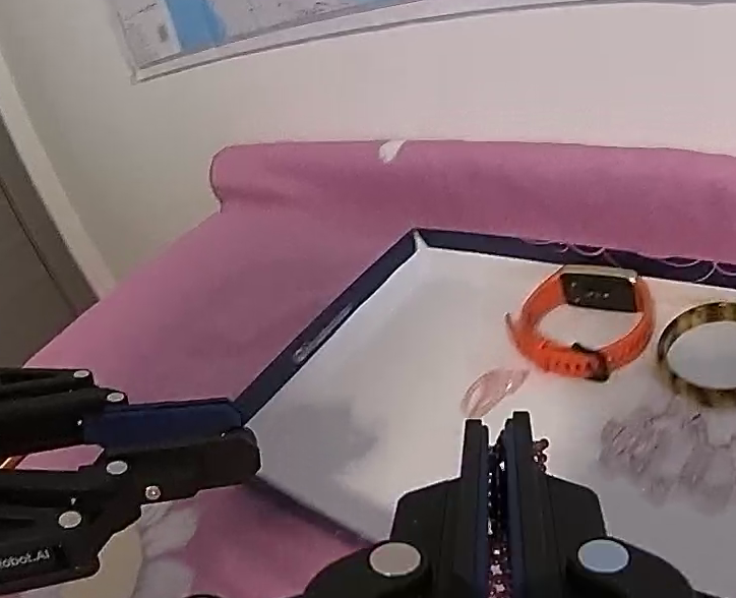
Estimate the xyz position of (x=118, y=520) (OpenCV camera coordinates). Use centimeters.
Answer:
(-7.8, 6.5, 17.0)

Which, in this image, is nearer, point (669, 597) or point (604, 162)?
point (669, 597)

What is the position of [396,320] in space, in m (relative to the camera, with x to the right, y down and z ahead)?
(0.017, 0.013, 0.368)

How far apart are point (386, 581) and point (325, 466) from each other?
0.23 meters

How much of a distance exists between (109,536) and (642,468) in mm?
197

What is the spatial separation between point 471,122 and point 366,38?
110 mm

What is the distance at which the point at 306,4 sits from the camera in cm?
47.7

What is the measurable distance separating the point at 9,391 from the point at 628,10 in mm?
360

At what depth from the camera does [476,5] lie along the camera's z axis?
1.222 ft

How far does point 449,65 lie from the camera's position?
0.42 m

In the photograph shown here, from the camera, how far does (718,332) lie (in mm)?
264

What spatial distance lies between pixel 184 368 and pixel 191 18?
39.1 cm

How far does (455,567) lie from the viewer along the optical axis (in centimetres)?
7.9

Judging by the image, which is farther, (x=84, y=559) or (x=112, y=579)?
(x=112, y=579)

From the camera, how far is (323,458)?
0.992ft

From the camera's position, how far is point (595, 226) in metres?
0.38

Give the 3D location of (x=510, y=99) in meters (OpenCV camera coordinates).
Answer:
(0.094, -0.137, 0.402)

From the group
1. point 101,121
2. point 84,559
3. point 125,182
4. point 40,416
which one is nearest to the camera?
point 84,559

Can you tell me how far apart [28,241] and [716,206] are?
1.49 metres

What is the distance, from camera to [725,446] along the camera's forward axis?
0.21 m

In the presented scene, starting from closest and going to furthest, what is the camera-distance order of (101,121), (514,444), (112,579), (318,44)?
(514,444) < (112,579) < (318,44) < (101,121)

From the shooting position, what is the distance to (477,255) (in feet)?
1.20

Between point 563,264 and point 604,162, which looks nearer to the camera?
point 563,264
